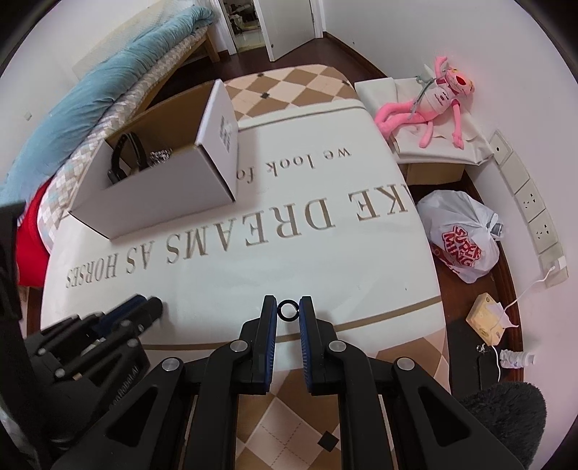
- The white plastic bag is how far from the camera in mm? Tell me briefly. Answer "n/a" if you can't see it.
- Approximately 398 mm.
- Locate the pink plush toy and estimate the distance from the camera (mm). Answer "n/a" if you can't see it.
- (430, 105), 478 mm
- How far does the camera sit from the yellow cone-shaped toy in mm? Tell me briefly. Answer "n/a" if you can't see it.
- n/a
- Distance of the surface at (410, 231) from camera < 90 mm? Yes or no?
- No.
